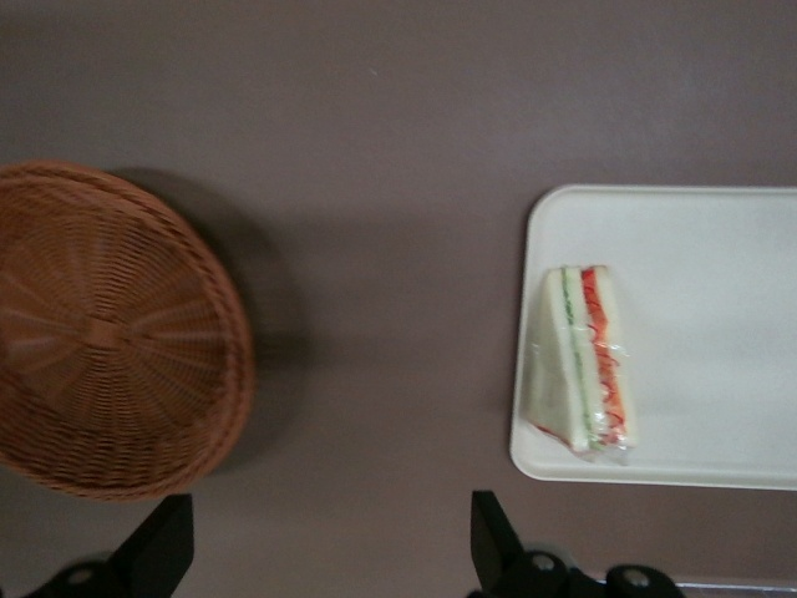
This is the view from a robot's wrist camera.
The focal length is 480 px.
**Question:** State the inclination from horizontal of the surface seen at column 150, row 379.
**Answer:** 2 degrees

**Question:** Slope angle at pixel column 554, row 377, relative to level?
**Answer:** 83 degrees

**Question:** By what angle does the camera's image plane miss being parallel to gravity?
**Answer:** 74 degrees

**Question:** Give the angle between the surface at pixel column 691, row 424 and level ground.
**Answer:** 0 degrees

